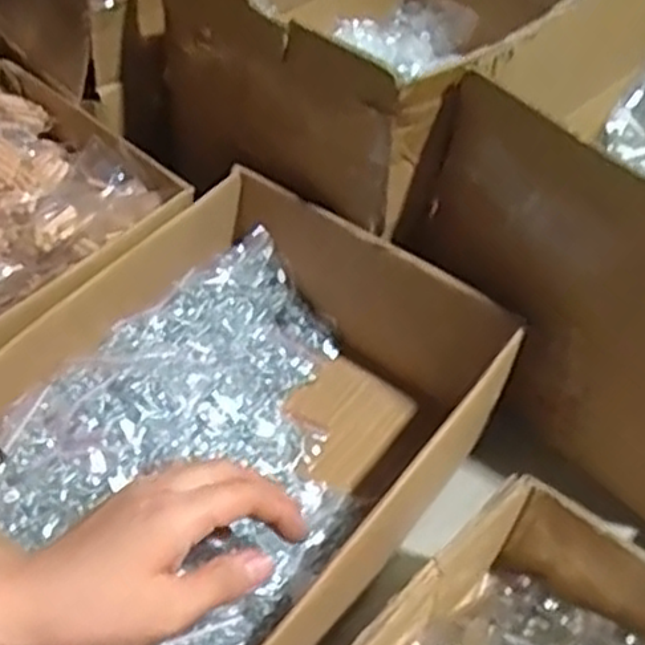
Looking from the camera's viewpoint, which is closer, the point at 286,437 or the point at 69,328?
the point at 69,328

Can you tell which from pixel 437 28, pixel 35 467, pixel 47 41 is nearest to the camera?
pixel 35 467

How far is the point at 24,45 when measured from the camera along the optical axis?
0.69 metres

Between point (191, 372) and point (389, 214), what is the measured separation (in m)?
0.17

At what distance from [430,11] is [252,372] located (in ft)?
1.42

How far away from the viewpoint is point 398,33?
2.692 feet

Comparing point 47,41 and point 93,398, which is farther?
point 47,41

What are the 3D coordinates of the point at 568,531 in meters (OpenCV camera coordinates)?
(0.135, 0.116, 0.491)

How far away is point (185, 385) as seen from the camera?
0.58 metres

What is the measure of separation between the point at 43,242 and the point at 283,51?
0.681 ft

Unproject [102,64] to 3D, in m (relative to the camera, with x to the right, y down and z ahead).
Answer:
(-0.169, -0.198, 0.653)

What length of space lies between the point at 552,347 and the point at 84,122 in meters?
0.38

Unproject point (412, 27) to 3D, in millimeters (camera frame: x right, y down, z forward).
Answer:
(85, -285, 852)

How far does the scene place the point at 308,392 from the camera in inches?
25.21

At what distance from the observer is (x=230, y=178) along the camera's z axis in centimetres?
61.4

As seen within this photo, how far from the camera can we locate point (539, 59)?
0.56m

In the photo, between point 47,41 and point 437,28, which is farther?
point 437,28

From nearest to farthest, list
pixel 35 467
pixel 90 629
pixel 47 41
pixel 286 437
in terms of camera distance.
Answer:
pixel 90 629
pixel 35 467
pixel 286 437
pixel 47 41

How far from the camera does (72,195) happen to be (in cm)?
61.7

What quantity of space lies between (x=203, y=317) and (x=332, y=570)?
0.24m

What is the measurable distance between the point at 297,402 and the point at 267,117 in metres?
0.21

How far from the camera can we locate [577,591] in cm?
50.1

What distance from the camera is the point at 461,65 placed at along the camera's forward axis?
0.51m
